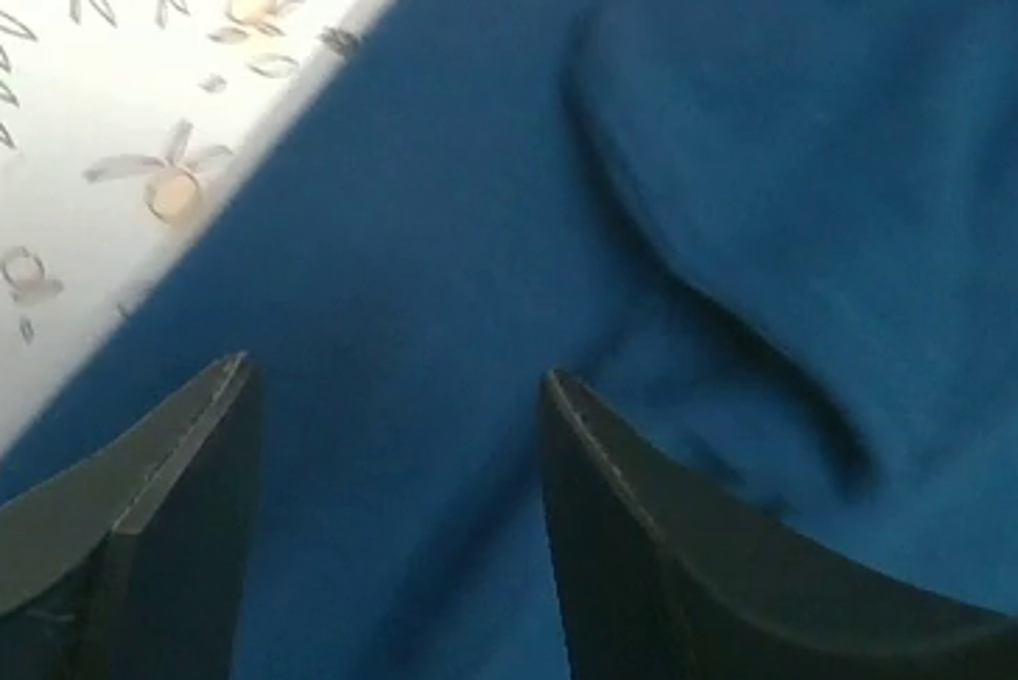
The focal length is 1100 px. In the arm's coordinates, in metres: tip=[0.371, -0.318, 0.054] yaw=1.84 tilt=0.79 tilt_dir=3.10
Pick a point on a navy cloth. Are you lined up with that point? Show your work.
Navy cloth: at (848, 107)
Where the gripper would land if lowered straight down: (329, 336)
Gap right in the image ≈ 0.093 m
Gap up in the image ≈ 0.039 m
Image right, in the arm's axes = (cos(yaw), sin(yaw)) = (cos(1.84), sin(1.84)) = (-0.266, 0.964)
Image up, in the arm's axes = (-sin(yaw), cos(yaw)) = (-0.964, -0.266)
Move = gap right * image right + gap up * image up = 0.093 * (-0.266, 0.964) + 0.039 * (-0.964, -0.266) = (-0.062, 0.079) m
New position = tip + move = (0.371, -0.318) + (-0.062, 0.079) = (0.309, -0.239) m
Length of the move = sqrt((-0.062)^2 + 0.079^2) = 0.100 m
Lined up (within 0.02 m)? 0.100 >= 0.02, so no
